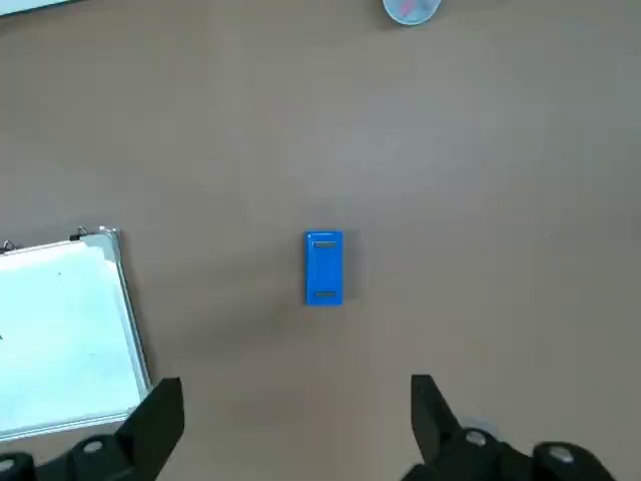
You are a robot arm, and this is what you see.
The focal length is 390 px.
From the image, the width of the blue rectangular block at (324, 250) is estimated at fifty-one millimetres.
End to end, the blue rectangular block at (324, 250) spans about one hundred six millimetres.
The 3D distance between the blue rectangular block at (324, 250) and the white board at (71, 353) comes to four hundred twenty-nine millimetres.
